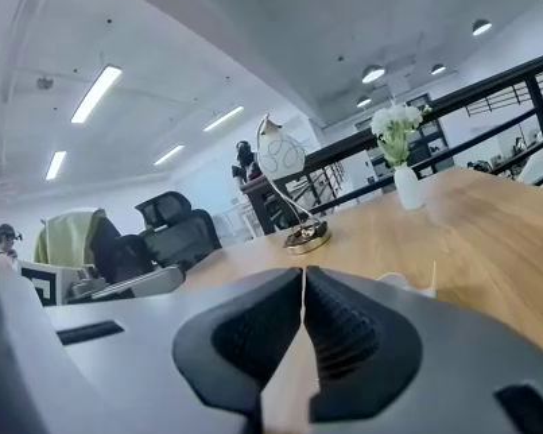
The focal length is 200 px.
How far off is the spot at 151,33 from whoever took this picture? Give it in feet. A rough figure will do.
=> 7 ft.
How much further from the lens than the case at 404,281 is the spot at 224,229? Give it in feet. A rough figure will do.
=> 17 ft.
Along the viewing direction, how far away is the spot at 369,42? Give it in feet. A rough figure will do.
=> 10 ft.
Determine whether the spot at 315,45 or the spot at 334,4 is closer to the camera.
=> The spot at 334,4.
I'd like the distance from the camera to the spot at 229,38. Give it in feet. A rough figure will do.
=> 4 ft.
